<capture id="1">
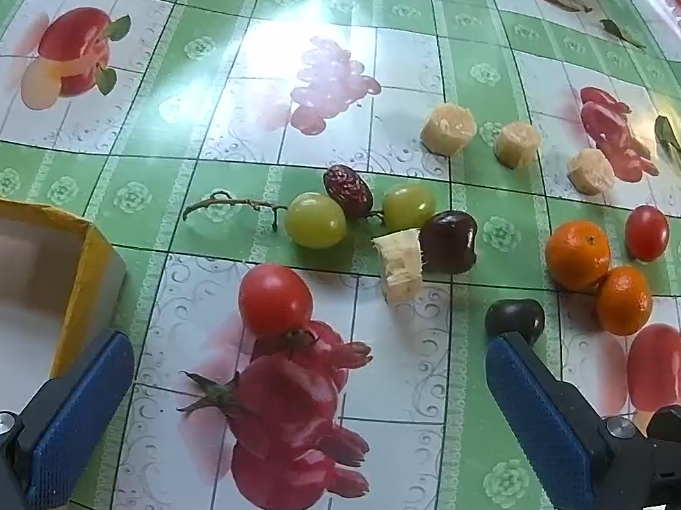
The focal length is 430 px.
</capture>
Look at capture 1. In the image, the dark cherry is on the right.
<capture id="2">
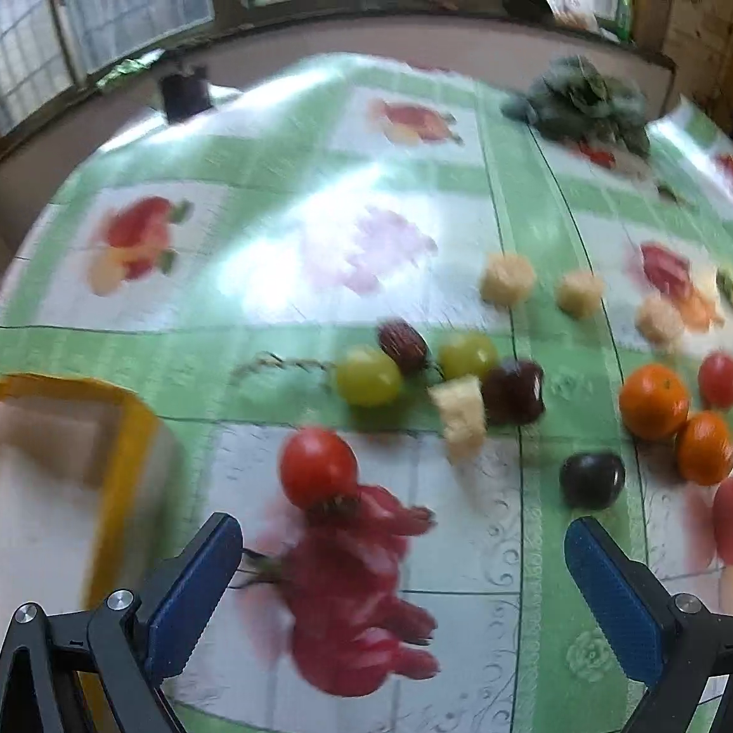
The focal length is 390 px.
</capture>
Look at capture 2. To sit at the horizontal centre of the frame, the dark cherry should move left.
